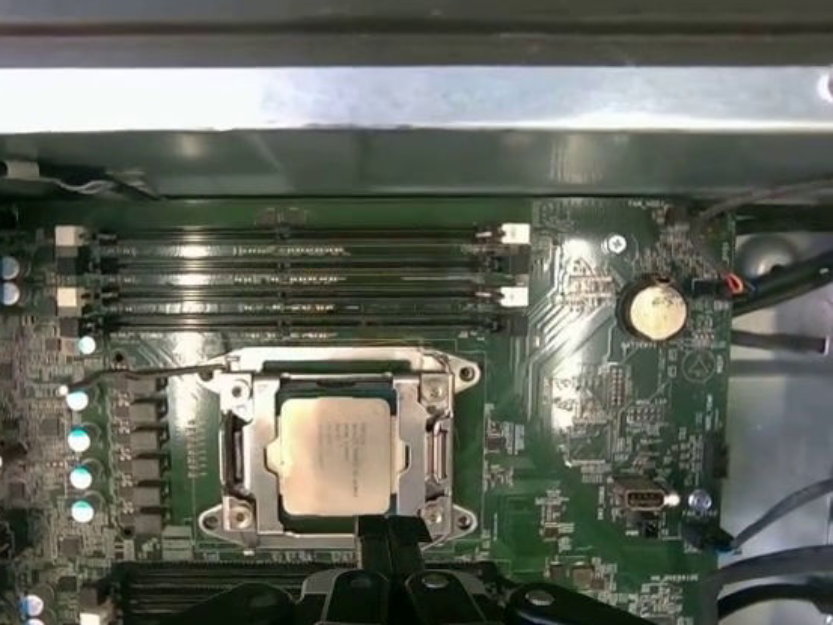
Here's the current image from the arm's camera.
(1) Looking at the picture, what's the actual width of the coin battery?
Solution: Roughly 1.0 inches.
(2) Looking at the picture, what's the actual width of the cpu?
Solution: Roughly 1.8 inches.
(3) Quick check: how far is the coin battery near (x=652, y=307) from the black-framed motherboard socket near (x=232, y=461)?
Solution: I get 6.3 inches.
